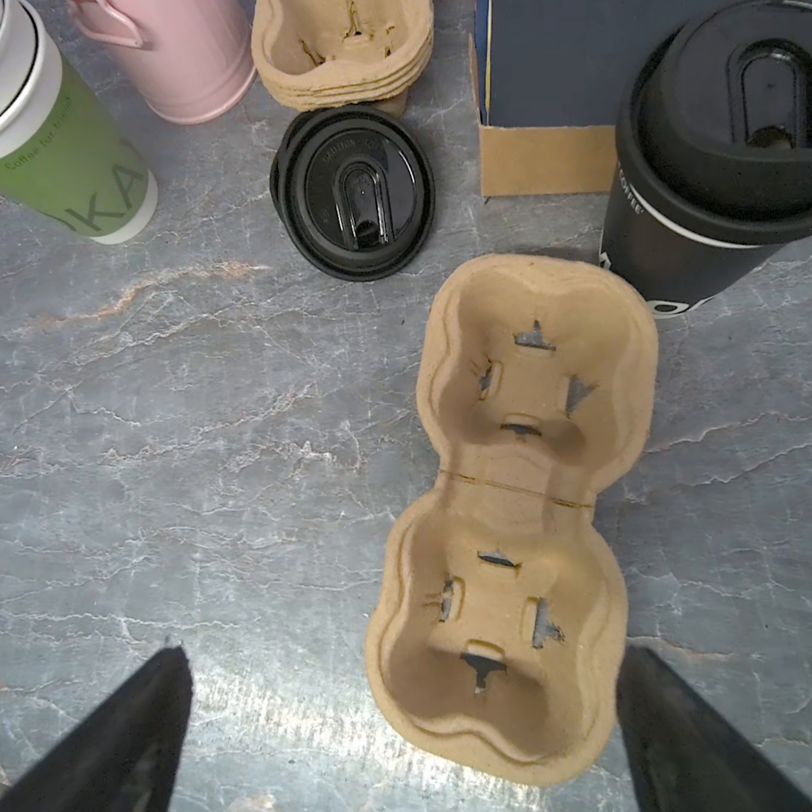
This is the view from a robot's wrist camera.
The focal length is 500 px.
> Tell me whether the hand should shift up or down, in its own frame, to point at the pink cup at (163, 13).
Up
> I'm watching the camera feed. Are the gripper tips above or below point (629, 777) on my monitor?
Above
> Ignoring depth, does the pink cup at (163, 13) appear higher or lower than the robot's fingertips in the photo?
Higher
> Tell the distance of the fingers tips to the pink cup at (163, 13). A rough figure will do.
35 centimeters
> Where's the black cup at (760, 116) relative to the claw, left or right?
Right
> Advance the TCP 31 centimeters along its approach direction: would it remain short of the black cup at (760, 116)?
No
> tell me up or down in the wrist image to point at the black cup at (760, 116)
Up
